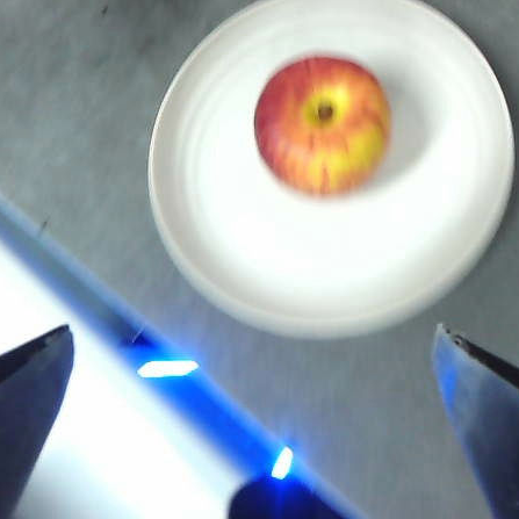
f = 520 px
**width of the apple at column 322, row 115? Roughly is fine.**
6 centimetres

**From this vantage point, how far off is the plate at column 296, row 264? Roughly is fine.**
30 centimetres

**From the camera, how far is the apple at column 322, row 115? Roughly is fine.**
25 centimetres

